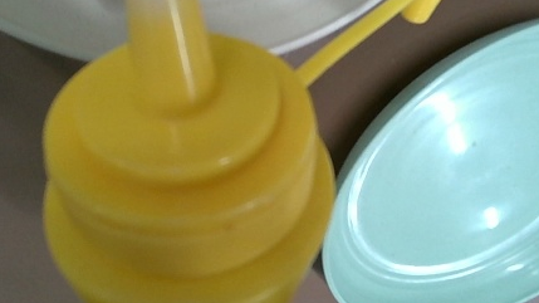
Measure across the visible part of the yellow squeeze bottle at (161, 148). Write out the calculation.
Actual size ≈ 5.2 cm
Edge pixels: (48, 115), (333, 198)
Size in the image = √((333 − 48)² + (198 − 115)²) = 297 px
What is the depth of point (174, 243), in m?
0.07
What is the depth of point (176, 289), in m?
0.07
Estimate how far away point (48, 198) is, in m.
0.08
